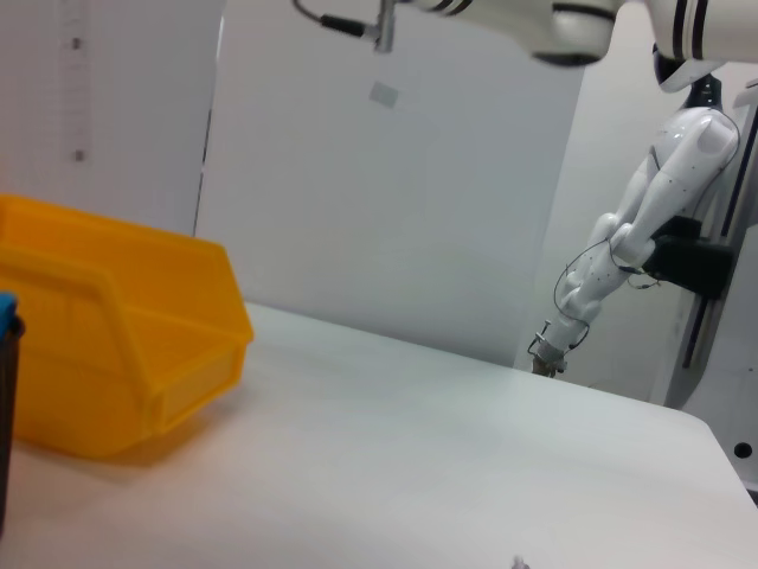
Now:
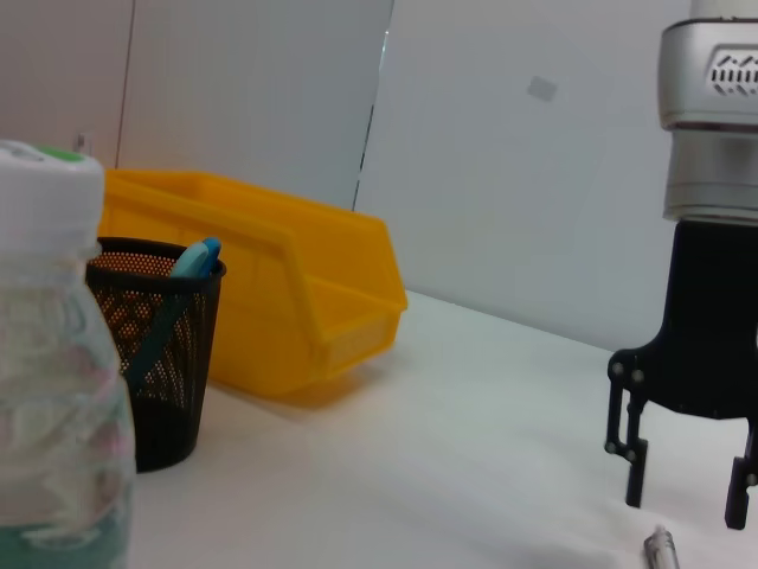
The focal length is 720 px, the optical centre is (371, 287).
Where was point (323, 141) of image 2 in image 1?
[157, 152]
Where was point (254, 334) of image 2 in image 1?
[72, 389]
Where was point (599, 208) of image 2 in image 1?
[447, 214]
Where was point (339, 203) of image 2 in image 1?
[180, 216]
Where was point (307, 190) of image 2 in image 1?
[141, 205]
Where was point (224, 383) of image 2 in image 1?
[41, 445]
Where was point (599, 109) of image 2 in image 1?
[442, 116]
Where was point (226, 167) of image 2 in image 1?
[40, 187]
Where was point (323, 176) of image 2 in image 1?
[159, 189]
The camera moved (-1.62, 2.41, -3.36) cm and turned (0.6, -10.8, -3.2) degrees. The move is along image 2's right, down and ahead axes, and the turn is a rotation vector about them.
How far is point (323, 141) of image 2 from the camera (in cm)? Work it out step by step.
Same point in image 1: (157, 152)
Lens distortion: small
Corrected for the turn = (157, 152) rotated by (-0.6, 10.8, 3.2) degrees = (306, 157)
Disparity in x = 306 - 323 = -17 px
Pixels from centre = 306 - 371 = -65 px
Depth = (focal length * move right - pixels from centre * move ahead) / disparity = (720 * (-1.62) - (-65) * (-3.36)) / (-17) = (-1166.4 - 218.4) / (-17) = -1384.8 / (-17) = 81.5 cm
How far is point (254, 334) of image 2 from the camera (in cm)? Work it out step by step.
Same point in image 1: (72, 389)
Lens distortion: small
Corrected for the turn = (72, 389) rotated by (-0.6, 10.8, 3.2) degrees = (216, 378)
Disparity in y = 378 - 334 = 44 px
Pixels from centre = 378 - 287 = 91 px
Depth = (focal length * move down - pixels from centre * move ahead) / disparity = (720 * 2.41 - 91 * (-3.36)) / 44 = (1735.2 - (-305.76)) / 44 = 2040.96 / 44 = 46.4 cm
